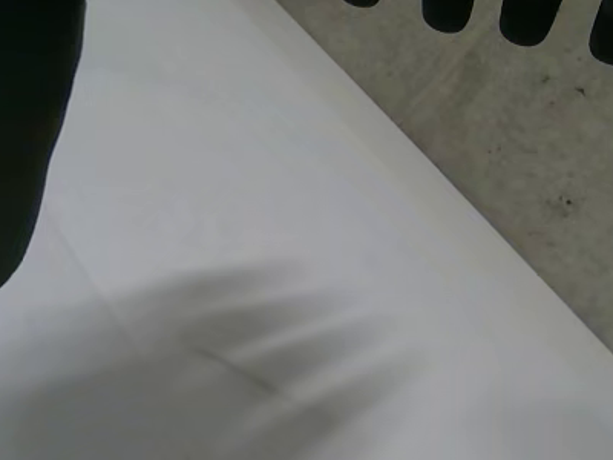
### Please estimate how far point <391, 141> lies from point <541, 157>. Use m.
0.16 metres

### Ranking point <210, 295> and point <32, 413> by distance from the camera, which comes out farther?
Point <210, 295>

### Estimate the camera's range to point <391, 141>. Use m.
0.65 metres

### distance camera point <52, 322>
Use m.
0.19 metres

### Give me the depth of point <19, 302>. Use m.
0.19 metres

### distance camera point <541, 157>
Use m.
0.65 metres

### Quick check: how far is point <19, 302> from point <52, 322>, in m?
0.01 metres

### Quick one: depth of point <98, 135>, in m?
0.29 metres

